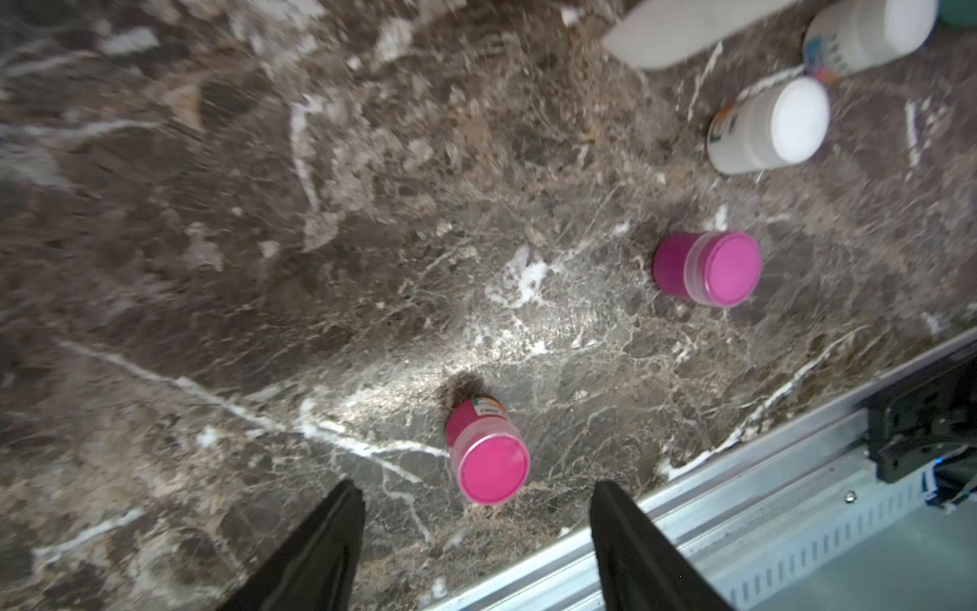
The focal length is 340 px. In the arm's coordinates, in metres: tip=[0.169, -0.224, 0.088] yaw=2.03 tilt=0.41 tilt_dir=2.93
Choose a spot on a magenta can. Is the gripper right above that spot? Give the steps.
Magenta can: at (490, 454)
Where the gripper would land: (436, 389)
Gap right in the picture: about 0.018 m
Gap up in the picture: about -0.016 m
Picture right, in the arm's axes = (cos(yaw), sin(yaw)) = (cos(2.03), sin(2.03)) = (-0.443, 0.896)
Picture up, in the arm's axes = (-sin(yaw), cos(yaw)) = (-0.896, -0.443)
Move = gap right * picture right + gap up * picture up = 0.018 * (-0.443, 0.896) + (-0.016) * (-0.896, -0.443) = (0.006, 0.023) m
New position = tip + move = (0.169, -0.224) + (0.006, 0.023) = (0.175, -0.201) m
Length of the move = sqrt(0.006^2 + 0.023^2) = 0.024 m
Lined up (within 0.02 m)? 0.024 >= 0.02, so no
